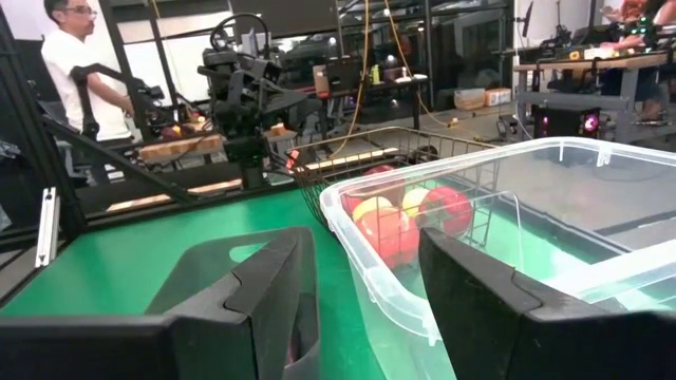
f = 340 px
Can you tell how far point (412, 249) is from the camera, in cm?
About 31.3 cm
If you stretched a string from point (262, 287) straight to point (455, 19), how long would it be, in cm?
About 483.1 cm
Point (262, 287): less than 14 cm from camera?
Yes
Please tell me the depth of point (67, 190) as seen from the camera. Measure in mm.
About 692 mm
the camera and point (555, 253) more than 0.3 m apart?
Yes
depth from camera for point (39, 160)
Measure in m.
About 0.654 m
